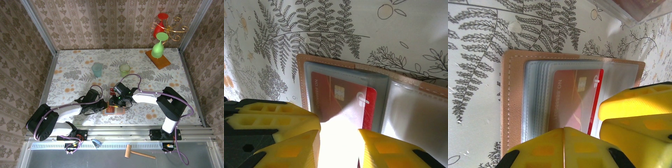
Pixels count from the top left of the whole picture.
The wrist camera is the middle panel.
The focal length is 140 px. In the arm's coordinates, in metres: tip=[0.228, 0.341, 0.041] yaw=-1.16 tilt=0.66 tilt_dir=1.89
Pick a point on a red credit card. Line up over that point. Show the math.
Red credit card: at (339, 96)
Spot straight below the gripper: (349, 125)
Gap right in the picture ≈ -0.008 m
Gap up in the picture ≈ 0.023 m
Picture right, in the arm's axes = (cos(yaw), sin(yaw)) = (cos(-1.16), sin(-1.16)) = (0.399, -0.917)
Picture up, in the arm's axes = (-sin(yaw), cos(yaw)) = (0.917, 0.399)
Move = gap right · picture right + gap up · picture up = -0.008 · (0.399, -0.917) + 0.023 · (0.917, 0.399) = (0.018, 0.017) m
Goal = tip + move = (0.228, 0.341) + (0.018, 0.017) = (0.246, 0.358) m
Length of the move = √(0.018² + 0.017²) = 0.025 m
Lined up before moving (within 0.02 m)? 0.025 ≥ 0.02, so no
